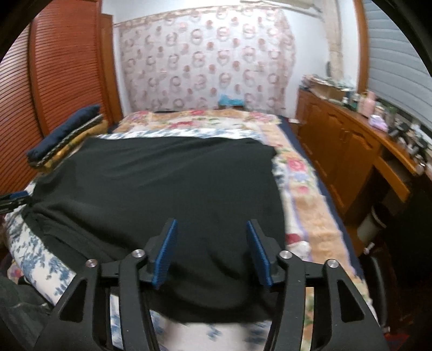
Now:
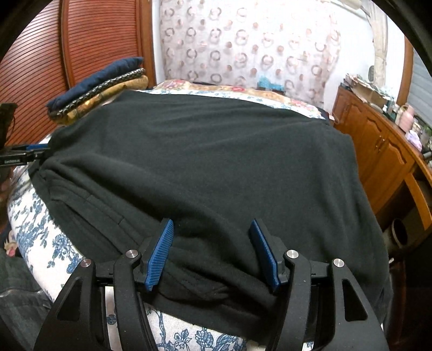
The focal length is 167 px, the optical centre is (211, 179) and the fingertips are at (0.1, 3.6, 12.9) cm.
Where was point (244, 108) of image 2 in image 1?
[176, 144]
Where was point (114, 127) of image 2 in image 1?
[81, 175]
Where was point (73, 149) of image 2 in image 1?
[53, 196]
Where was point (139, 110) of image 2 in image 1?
[98, 159]
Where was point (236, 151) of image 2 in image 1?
[170, 184]
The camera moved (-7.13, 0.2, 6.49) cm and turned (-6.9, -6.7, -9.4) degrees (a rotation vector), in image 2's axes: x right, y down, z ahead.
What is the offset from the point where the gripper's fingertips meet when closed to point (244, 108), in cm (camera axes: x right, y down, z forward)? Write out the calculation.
Same point in image 1: (176, 144)
Lens distortion: too large to triangulate
Depth ≈ 26.0 cm
Right of the camera ≈ 5.6 cm
Down from the camera ≈ -12.0 cm
From the fingertips = (right, down, depth) - fingertips = (5.6, -12.0, 26.0) - (0.1, 3.6, 12.9) = (5.5, -15.6, 13.1) cm
If I closed now, would that point be between the fingertips? no
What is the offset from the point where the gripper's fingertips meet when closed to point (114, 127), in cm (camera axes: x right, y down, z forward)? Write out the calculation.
Same point in image 1: (81, 175)
Lens distortion: too large to triangulate
Depth ≈ 22.3 cm
Right of the camera ≈ -15.4 cm
Down from the camera ≈ -8.2 cm
From the fingertips = (right, down, depth) - fingertips = (-15.4, -8.2, 22.3) - (0.1, 3.6, 12.9) = (-15.5, -11.8, 9.4) cm
If I closed now, would that point be between the fingertips? no
